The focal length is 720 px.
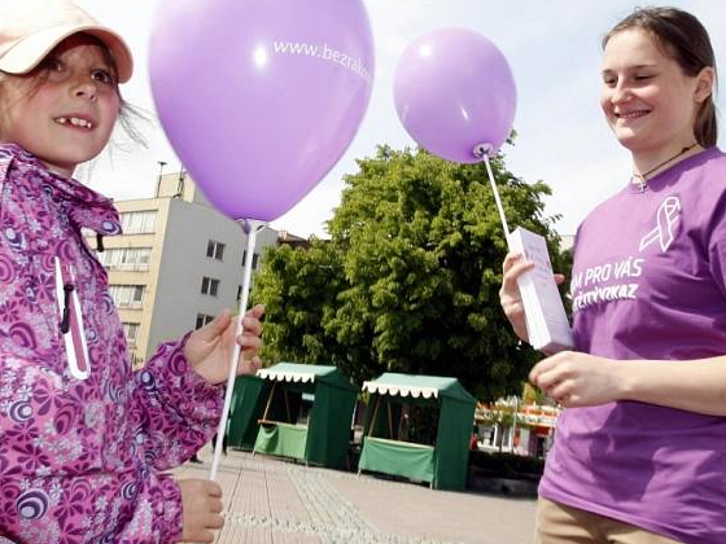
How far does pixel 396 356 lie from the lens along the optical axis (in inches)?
810

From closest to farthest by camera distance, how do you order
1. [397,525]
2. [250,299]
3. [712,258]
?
1. [712,258]
2. [397,525]
3. [250,299]

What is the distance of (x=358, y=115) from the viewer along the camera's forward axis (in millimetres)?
2165

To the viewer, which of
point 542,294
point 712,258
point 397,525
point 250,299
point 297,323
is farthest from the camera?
point 250,299

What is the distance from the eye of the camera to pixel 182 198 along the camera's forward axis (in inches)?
2091

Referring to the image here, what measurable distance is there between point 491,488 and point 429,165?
1000 centimetres

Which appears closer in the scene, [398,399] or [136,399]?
[136,399]

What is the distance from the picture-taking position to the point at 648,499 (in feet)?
4.86

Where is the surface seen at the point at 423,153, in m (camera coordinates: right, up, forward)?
(1.97, 3.92, 24.08)

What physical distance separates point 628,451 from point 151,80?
5.00 feet

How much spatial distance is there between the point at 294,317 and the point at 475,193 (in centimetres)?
700

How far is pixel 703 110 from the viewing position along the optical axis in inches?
72.2

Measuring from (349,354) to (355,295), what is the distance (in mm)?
2314

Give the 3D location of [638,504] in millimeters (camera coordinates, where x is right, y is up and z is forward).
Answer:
(565, -479, 1493)

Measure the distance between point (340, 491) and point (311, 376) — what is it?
5.45 meters

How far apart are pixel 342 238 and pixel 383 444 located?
32.3 ft

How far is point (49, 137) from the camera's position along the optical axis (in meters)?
1.40

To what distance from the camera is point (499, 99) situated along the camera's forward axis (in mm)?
3361

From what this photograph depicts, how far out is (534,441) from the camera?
58776 millimetres

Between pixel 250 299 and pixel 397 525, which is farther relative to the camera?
pixel 250 299

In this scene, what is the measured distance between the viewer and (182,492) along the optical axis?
3.90 ft

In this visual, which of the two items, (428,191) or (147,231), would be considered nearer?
(428,191)

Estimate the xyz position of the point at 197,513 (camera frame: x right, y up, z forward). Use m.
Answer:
(-0.29, -0.42, 1.21)
